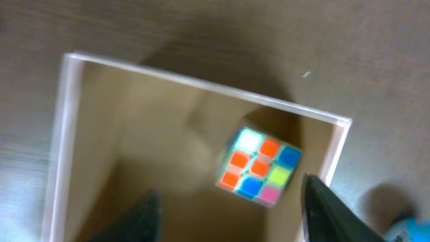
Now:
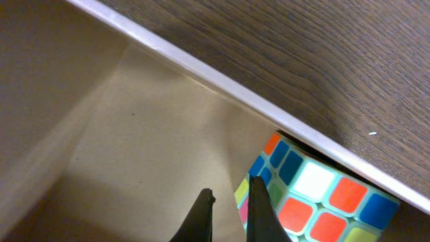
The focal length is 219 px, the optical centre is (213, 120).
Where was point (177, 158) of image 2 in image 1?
[182, 130]
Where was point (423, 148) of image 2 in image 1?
[348, 74]
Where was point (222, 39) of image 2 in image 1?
[186, 49]
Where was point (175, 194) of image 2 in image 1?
[188, 153]
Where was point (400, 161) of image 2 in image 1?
[334, 88]
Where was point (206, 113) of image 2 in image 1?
[191, 97]
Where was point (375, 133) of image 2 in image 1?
[309, 72]
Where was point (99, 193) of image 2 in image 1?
[143, 165]
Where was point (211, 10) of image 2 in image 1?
[173, 33]
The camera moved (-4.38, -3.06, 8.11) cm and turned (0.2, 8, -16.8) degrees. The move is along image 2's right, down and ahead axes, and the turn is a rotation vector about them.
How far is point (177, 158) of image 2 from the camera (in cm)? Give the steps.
Same point in image 1: (182, 130)
Lens distortion: small
Corrected for the turn = (182, 130) rotated by (-0.2, -8, 16.8) degrees = (149, 117)
Shift in y = 117 - 158 = -41 px
Pixels from centre = 117 - 120 = -3 px
Depth = (focal length · move down - pixels from centre · move ahead) / shift = (219 · (-3.06) - (-3) · 8.11) / (-41) = (-670.14 - (-24.33)) / (-41) = -645.81 / (-41) = 15.8 cm
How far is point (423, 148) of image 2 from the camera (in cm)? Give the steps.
Same point in image 1: (348, 74)
Lens distortion: small
Corrected for the turn = (348, 74) rotated by (-0.2, -8, 16.8) degrees = (316, 112)
Shift in x = 316 - 423 = -107 px
Pixels from centre = 316 - 213 = 103 px
Depth = (focal length · move right - pixels from centre · move ahead) / shift = (219 · (-4.38) - 103 · 8.11) / (-107) = (-959.22 - 835.33) / (-107) = -1794.55 / (-107) = 16.8 cm
